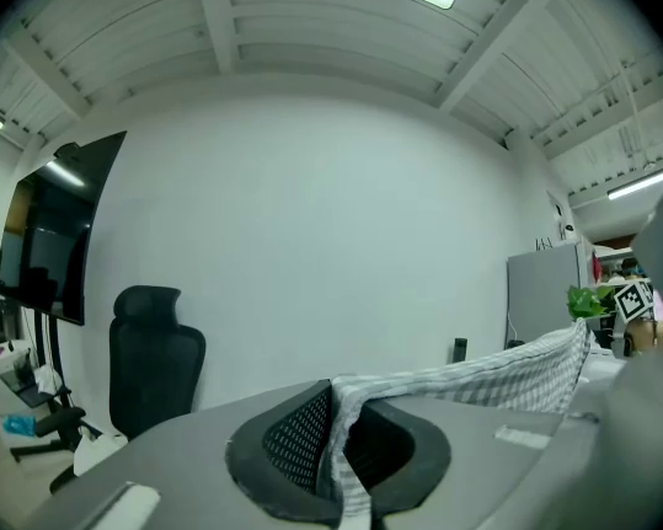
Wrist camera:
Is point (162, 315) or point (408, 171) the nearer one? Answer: Point (162, 315)
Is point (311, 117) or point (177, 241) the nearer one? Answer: Point (177, 241)
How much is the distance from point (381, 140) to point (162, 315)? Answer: 1.413m
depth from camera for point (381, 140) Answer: 1.003m
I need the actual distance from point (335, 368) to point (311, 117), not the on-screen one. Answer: 1.364m
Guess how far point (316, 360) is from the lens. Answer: 0.742m
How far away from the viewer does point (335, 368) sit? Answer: 0.750m
